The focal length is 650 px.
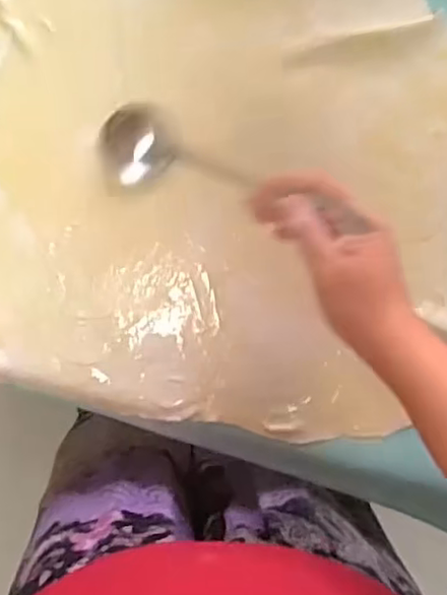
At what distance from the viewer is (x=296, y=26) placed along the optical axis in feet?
1.761

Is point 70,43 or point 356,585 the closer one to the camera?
point 356,585

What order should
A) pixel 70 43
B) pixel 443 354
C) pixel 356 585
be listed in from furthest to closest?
pixel 70 43, pixel 356 585, pixel 443 354

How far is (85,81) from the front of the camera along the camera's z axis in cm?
54.1

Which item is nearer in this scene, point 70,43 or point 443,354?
point 443,354

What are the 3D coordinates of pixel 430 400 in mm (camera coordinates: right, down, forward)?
(112, 55, 374)

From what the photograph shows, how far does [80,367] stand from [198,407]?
0.351ft

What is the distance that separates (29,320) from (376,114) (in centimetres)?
34.3

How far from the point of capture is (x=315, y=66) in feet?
1.773

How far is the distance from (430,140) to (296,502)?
1.055 feet

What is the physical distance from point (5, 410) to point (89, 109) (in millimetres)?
969

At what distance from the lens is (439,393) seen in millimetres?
371

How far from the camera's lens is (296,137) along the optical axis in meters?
0.547

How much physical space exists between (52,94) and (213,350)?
0.265 metres

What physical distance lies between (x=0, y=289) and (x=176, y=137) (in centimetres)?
20.2

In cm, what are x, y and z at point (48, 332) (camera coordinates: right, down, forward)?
(-15.2, 3.0, 55.1)

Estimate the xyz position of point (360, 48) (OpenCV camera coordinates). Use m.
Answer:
(0.113, -0.209, 0.536)

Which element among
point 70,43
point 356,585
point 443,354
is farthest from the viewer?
point 70,43

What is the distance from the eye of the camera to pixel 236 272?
1.879ft

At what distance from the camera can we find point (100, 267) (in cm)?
55.0

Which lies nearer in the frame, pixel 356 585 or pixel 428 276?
pixel 356 585

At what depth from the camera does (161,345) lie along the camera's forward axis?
561mm

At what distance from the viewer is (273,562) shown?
0.463 metres
